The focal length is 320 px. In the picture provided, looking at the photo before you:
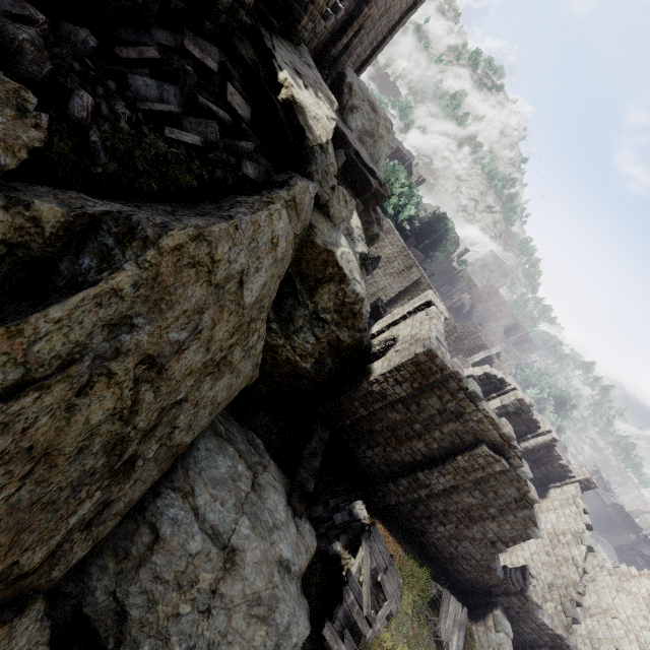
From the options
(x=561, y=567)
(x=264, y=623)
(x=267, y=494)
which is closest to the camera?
(x=264, y=623)

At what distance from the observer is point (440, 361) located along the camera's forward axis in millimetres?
11953

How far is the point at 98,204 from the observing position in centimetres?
428

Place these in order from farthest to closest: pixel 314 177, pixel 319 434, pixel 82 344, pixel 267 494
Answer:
pixel 319 434 → pixel 314 177 → pixel 267 494 → pixel 82 344

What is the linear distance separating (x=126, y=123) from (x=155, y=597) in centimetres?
947

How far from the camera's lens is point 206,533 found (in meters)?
8.06

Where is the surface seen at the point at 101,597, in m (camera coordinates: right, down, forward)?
(-4.63, 5.64, 6.72)

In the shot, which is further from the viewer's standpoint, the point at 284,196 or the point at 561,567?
the point at 561,567

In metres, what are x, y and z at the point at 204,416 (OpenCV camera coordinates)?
(-3.02, 2.31, 8.16)

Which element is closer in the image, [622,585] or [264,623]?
[264,623]

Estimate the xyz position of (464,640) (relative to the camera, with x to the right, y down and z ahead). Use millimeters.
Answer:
(6868, 15510, 15984)

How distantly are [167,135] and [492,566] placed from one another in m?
22.2

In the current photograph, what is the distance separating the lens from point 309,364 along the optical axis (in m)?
12.4

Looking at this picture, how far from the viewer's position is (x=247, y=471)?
9.95m

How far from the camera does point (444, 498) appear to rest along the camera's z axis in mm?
15406

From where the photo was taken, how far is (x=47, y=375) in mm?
3795

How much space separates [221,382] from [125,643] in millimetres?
5440

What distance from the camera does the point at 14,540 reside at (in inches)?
176

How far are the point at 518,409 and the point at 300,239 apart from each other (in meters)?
21.1

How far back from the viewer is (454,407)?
13086 mm

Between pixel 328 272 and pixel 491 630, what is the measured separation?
19.9 meters

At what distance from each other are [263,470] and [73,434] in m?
7.26

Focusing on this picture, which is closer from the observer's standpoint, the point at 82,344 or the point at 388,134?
the point at 82,344
